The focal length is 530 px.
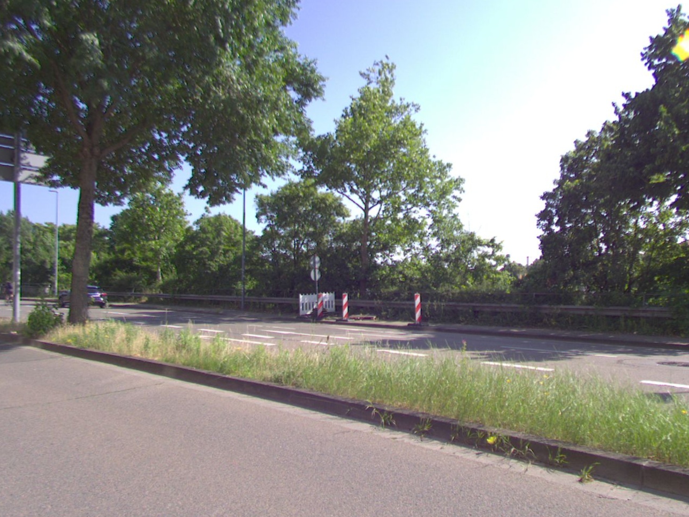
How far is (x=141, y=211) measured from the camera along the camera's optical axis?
46251mm

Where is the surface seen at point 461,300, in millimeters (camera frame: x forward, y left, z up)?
(21863, -4887, -1710)

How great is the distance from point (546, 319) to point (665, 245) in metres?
5.55

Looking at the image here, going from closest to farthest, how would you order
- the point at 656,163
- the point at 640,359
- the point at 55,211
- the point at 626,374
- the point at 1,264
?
the point at 626,374, the point at 640,359, the point at 656,163, the point at 55,211, the point at 1,264

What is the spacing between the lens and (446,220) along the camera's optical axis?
29371 millimetres

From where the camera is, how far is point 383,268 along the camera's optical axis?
3151 cm

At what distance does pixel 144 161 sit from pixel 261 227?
15582mm

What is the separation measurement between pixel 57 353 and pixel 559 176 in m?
18.6

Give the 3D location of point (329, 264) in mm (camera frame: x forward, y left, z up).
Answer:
(28410, 723, -339)

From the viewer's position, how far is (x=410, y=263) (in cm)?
2840

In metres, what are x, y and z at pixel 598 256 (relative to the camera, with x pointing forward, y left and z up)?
(19.80, -9.85, 0.09)

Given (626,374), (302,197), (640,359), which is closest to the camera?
(626,374)

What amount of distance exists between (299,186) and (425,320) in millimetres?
13782

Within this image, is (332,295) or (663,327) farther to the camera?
(332,295)

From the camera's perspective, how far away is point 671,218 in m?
19.7

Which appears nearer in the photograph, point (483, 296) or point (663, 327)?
point (663, 327)

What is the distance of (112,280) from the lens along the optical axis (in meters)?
48.9

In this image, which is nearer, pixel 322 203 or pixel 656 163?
pixel 656 163

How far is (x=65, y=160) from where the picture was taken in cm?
1832

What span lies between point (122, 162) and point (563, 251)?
16141 mm

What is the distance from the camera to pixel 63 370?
9960 mm

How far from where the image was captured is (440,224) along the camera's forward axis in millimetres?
26430

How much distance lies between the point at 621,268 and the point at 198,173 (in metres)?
15.1
